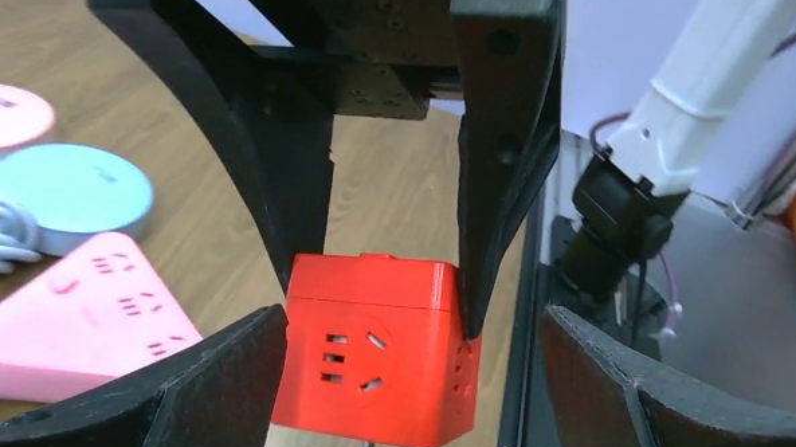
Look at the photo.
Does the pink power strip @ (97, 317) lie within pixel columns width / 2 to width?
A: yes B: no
B: no

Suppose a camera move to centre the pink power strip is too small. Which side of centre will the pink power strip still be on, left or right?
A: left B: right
A: left

